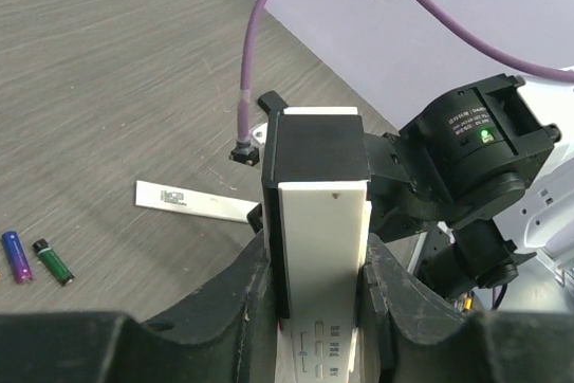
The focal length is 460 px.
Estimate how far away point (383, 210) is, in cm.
31.0
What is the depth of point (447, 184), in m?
0.31
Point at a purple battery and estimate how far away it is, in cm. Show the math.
Position in the image: (15, 251)
Edge pixels: (7, 232), (25, 282)
Span in the image = sqrt((25 - 7)^2 + (282 - 232)^2) = 53 px
Physical span ≈ 4.3 cm
Distance = focal length * physical span / span in the image = 460 * 4.3 / 53 = 37.3 cm
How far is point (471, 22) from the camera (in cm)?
73.0
